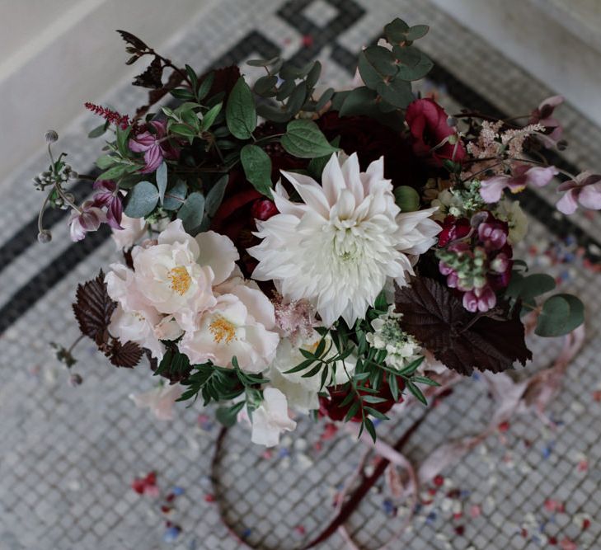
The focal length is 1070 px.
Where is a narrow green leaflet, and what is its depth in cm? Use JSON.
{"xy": [241, 110], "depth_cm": 90.7}
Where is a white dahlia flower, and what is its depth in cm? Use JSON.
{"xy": [340, 239], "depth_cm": 85.8}
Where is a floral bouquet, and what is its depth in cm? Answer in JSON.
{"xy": [311, 237], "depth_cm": 85.9}
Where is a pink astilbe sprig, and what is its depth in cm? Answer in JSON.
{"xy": [109, 115], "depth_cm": 86.6}
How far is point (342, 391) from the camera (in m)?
0.98
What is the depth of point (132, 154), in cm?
90.5
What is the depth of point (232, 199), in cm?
91.4
